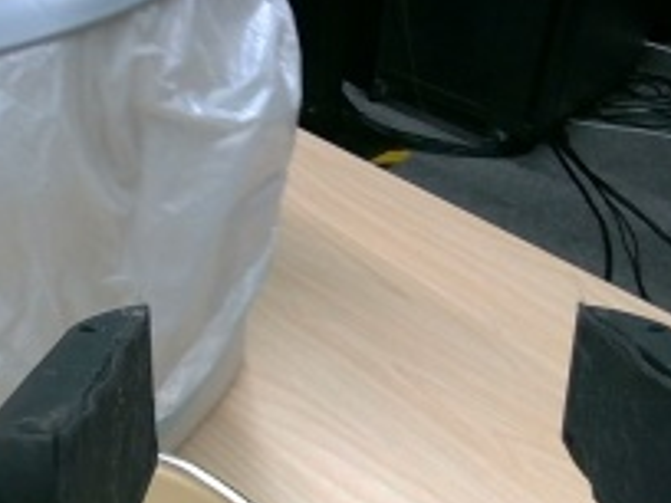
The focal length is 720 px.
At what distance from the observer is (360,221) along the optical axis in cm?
56.0

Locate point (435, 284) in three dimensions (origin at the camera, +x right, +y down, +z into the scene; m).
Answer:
(0.069, 0.024, 0.505)

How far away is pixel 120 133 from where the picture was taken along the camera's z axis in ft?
0.792

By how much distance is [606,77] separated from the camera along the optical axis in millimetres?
2033

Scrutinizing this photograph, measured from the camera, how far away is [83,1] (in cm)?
21.5

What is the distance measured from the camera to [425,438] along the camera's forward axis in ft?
1.301

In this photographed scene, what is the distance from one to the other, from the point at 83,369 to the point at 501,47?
69.54 inches

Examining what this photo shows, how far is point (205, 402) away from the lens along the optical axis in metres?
0.384

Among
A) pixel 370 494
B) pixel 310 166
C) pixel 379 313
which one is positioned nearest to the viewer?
pixel 370 494

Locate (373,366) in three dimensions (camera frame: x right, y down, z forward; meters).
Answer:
(0.023, 0.071, 0.438)

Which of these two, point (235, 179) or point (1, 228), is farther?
point (235, 179)

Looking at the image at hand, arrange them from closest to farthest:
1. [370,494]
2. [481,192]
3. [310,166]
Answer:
[370,494]
[310,166]
[481,192]

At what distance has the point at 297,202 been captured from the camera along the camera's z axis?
1.885 feet

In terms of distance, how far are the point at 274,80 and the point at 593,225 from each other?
150.6 cm

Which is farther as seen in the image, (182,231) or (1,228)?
(182,231)

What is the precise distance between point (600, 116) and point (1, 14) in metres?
2.071

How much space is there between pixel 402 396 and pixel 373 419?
2.6 cm

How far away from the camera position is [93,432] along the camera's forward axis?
0.231 ft

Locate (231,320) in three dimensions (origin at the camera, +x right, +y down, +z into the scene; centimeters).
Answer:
(-4.8, 3.2, 32.3)

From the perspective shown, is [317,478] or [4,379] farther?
[317,478]

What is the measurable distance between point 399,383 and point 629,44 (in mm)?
1924

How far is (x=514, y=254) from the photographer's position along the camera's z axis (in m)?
0.534
